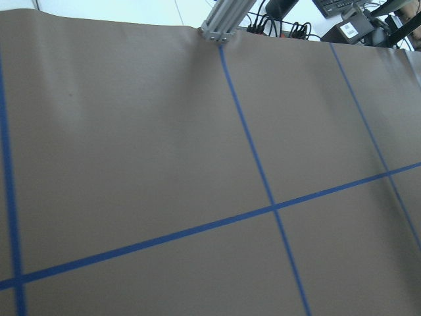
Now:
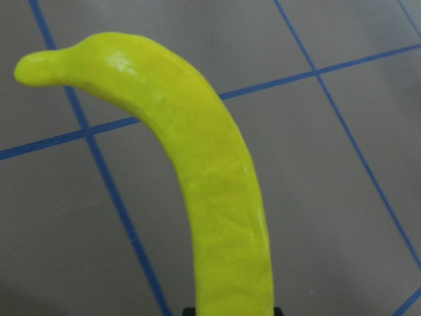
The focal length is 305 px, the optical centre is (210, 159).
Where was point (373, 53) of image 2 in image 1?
[333, 187]
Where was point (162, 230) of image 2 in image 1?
out of view
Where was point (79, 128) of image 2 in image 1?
[12, 277]
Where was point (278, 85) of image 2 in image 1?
[232, 224]
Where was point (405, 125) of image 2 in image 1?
[357, 264]
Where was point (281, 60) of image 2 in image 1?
[239, 196]
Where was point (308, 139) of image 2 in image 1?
[254, 284]
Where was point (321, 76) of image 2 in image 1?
[277, 213]
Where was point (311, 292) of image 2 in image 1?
out of view
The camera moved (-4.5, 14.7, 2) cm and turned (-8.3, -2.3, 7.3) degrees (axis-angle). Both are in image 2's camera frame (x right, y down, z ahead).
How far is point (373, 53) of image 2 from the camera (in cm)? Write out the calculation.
Match in image 1: (333, 187)
Lens distortion: small
With the camera's turn undone = (333, 187) rotated by (8.3, 2.3, -7.3) degrees = (347, 126)
Shift in y = 126 - 53 = 73 px
Pixels from centre = 126 - 159 = -33 px
Depth = (focal length * move down - pixels from centre * move ahead) / shift = (305 * 14.7 - (-33) * 2) / 73 = (4483.5 - (-66)) / 73 = 4549.5 / 73 = 62.3 cm
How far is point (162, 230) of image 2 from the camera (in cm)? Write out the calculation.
Match in image 1: out of view, so can't triangulate
Depth by eye ~ 35.9 cm
